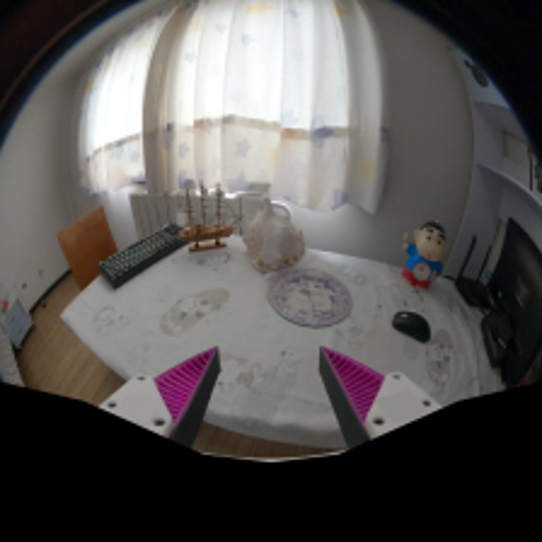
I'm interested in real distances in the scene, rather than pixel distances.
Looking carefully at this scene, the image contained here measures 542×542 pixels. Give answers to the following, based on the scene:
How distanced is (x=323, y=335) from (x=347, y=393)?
37.0 cm

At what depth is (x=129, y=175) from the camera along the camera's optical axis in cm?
91.8

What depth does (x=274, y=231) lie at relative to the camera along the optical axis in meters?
0.582

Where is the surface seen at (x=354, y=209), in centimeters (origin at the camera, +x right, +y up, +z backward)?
(36.9, 26.9, -86.2)

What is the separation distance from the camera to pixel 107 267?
20.10 inches

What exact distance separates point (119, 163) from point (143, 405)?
134.8 centimetres

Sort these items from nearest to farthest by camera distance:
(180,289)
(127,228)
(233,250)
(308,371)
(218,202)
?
(308,371) → (180,289) → (218,202) → (233,250) → (127,228)

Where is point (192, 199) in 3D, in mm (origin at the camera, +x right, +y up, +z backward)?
(-372, 332, -914)

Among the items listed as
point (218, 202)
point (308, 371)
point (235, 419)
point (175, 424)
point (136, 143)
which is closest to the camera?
point (175, 424)

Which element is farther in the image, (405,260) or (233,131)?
(405,260)

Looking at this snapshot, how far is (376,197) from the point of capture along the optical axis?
70.9 centimetres

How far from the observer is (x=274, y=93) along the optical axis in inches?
24.52

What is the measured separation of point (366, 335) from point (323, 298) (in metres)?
0.151

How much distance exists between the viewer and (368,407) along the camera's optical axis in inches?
2.87

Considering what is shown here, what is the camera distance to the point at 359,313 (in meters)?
0.501

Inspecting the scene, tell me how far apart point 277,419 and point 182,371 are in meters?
0.269

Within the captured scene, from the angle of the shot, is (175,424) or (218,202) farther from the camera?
(218,202)

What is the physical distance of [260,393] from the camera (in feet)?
1.082

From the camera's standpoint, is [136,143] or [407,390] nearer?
[407,390]

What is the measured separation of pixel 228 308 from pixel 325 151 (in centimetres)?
59.8

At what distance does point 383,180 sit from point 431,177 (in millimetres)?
270

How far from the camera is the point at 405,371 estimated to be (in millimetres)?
353

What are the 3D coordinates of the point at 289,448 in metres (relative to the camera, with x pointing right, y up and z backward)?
(0.094, -0.938, -0.800)
